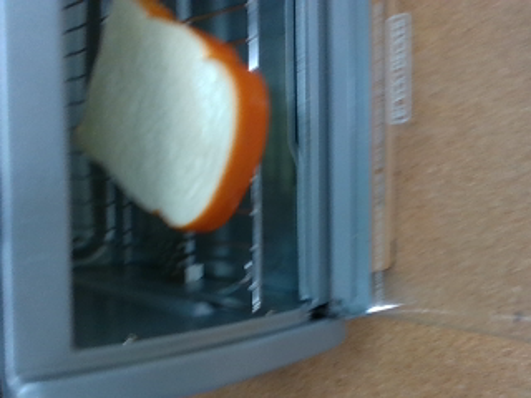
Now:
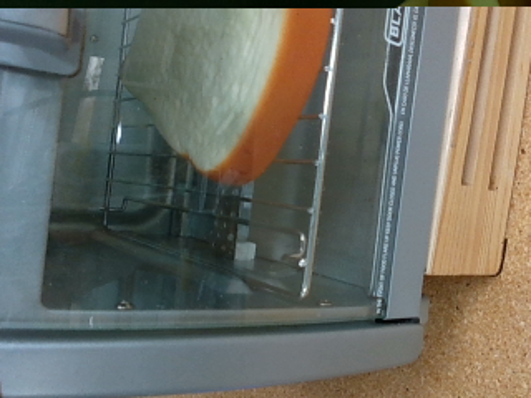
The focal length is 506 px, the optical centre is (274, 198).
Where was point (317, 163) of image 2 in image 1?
[254, 212]
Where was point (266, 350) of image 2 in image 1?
[236, 354]
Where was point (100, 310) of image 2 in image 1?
[115, 347]
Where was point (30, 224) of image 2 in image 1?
[59, 293]
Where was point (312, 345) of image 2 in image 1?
[268, 345]
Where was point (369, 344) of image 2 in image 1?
[306, 336]
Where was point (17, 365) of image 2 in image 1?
out of view
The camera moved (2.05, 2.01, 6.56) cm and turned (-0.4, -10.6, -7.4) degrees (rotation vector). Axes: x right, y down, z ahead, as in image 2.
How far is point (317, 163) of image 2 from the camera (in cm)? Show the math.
Match in image 1: (254, 212)
Lens distortion: small
Without the rotation = (254, 212) rotated by (0.4, 10.6, 7.4) degrees = (346, 212)
Disparity in y = 212 − 163 = 49 px
Pixels from centre = 212 − 198 = 14 px
Depth = (focal length × move down − pixels from centre × move ahead) ÷ disparity = (506 × 2.01 − 14 × 6.56) ÷ 49 = (1017.06 − 91.84) ÷ 49 = 925.22 ÷ 49 = 18.9 cm
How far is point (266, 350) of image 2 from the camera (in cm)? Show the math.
Match in image 1: (236, 354)
Lens distortion: small
Without the rotation = (236, 354) rotated by (0.4, 10.6, 7.4) degrees = (310, 350)
Disparity in x = 310 − 266 = 44 px
Pixels from centre = 310 − 274 = 36 px
Depth = (focal length × move right − pixels from centre × move ahead) ÷ disparity = (506 × 2.05 − 36 × 6.56) ÷ 44 = (1037.3 − 236.16) ÷ 44 = 801.14 ÷ 44 = 18.2 cm
